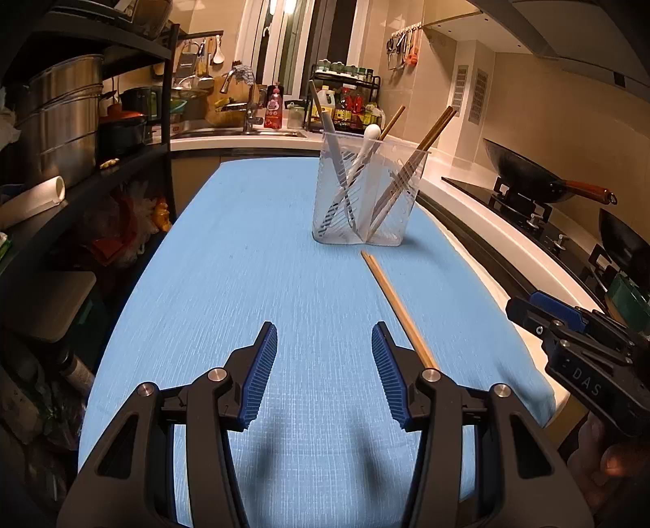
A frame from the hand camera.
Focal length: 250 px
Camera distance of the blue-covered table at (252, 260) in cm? 29.8
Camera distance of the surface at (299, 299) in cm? 25.4
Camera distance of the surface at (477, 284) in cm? 31.9
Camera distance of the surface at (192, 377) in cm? 16.0
